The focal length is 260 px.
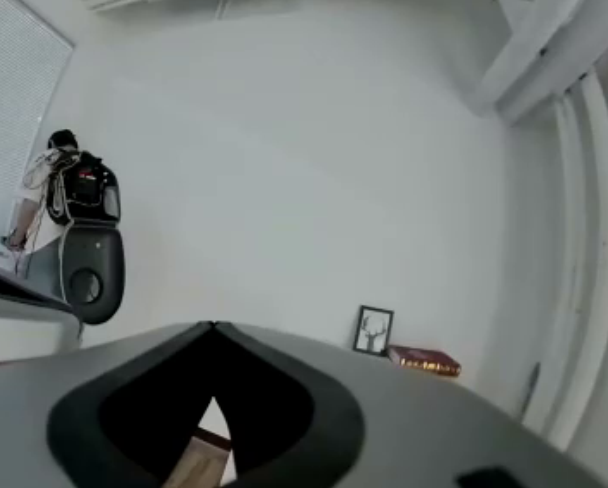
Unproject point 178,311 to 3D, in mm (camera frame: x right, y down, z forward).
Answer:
(-652, 386, 1295)

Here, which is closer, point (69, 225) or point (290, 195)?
point (69, 225)

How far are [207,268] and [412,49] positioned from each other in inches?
67.61

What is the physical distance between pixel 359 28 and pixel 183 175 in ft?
4.664

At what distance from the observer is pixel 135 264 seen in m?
1.318

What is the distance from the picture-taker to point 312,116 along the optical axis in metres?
1.323

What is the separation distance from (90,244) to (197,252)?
56.0cm

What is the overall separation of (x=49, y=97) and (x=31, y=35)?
50.7 cm

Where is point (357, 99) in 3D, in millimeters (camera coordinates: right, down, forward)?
(325, -757, 1317)

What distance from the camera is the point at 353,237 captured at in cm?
128.7

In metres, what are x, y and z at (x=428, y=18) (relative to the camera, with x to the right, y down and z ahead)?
(0.907, -1.348, 1.321)

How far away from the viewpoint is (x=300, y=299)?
50.44 inches

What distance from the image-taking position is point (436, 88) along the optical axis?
1.300 metres

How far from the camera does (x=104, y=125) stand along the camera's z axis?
4.554ft

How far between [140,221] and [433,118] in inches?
68.77

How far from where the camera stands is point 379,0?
1.342 m

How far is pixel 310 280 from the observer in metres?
1.283

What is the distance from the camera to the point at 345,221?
1.291 m

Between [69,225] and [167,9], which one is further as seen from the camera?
[167,9]

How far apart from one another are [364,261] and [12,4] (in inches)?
108.25

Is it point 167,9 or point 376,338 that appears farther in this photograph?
point 167,9
